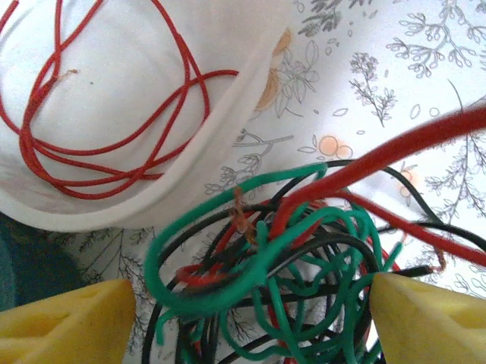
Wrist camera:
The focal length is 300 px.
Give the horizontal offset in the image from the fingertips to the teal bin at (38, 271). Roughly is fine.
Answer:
Roughly 79 mm left.
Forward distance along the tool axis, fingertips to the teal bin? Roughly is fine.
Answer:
I'd say 14 mm.
